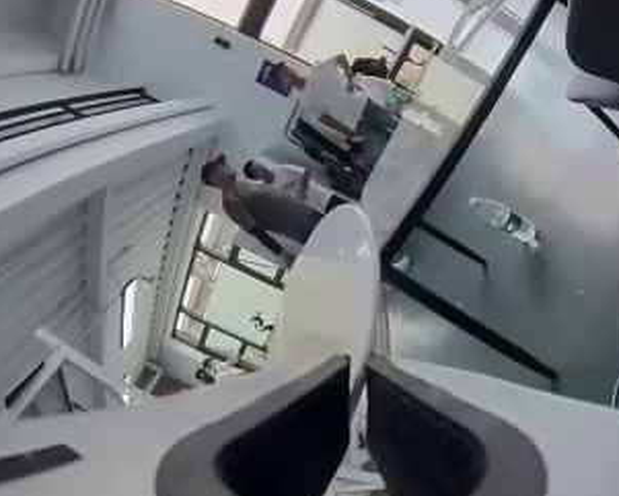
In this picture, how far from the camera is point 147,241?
Approximately 4.35 m
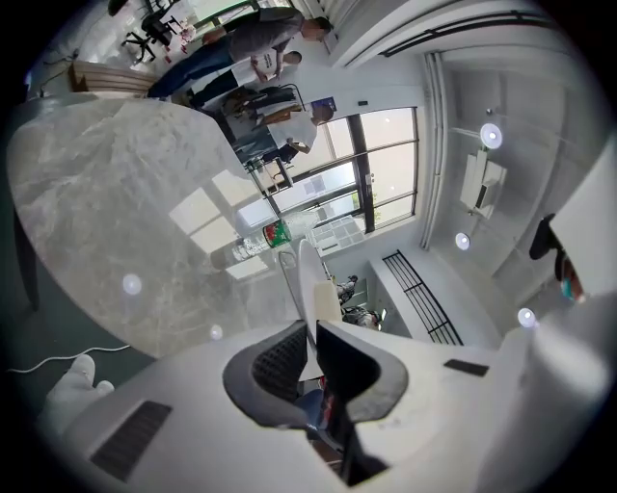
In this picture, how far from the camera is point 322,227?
Approximately 3.99 m
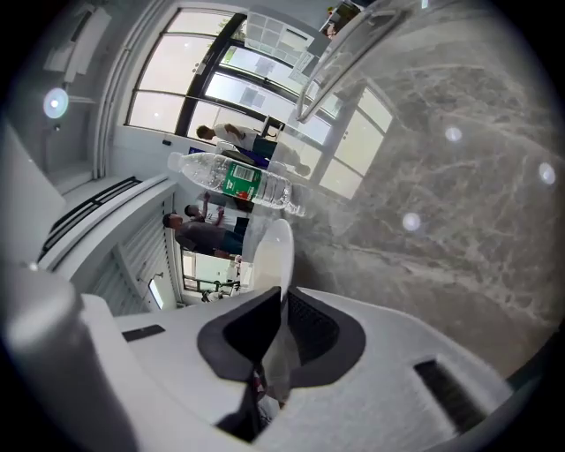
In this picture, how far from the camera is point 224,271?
Approximately 4.80 m
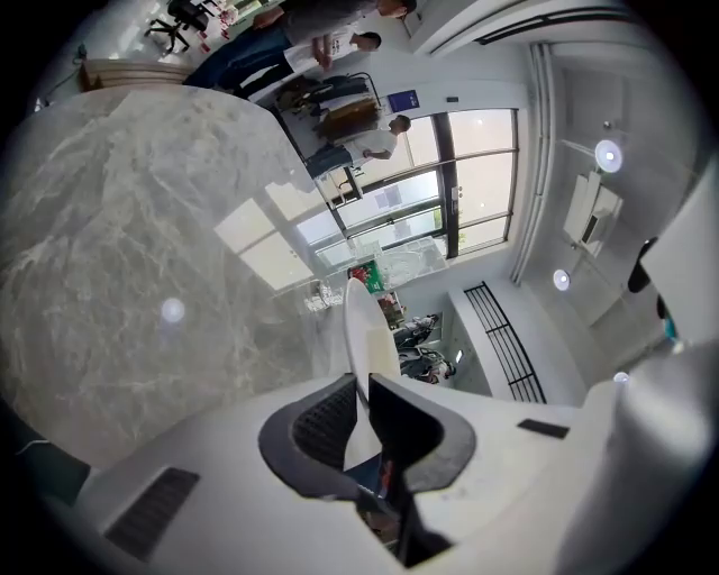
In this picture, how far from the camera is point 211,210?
Approximately 0.14 m
